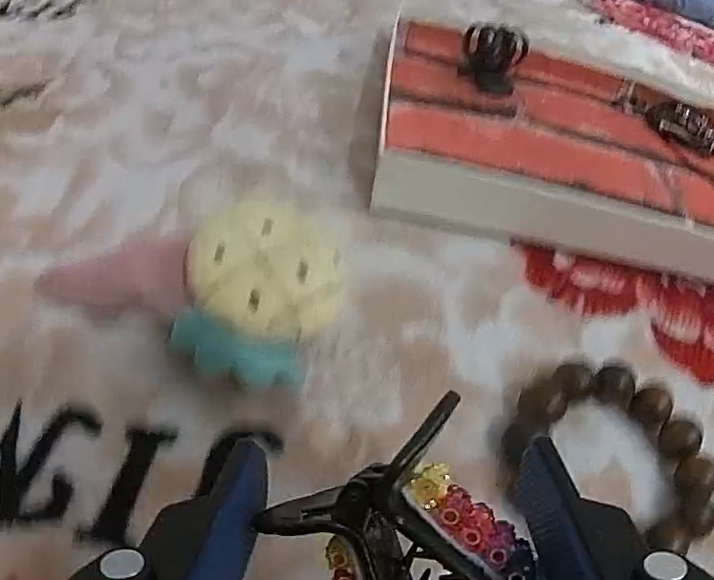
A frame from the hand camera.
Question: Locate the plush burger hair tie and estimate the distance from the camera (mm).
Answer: not visible

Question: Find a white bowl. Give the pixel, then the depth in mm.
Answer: no white bowl in this image

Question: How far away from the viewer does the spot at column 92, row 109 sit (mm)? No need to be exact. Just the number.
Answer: 333

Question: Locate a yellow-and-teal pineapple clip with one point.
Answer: column 259, row 282

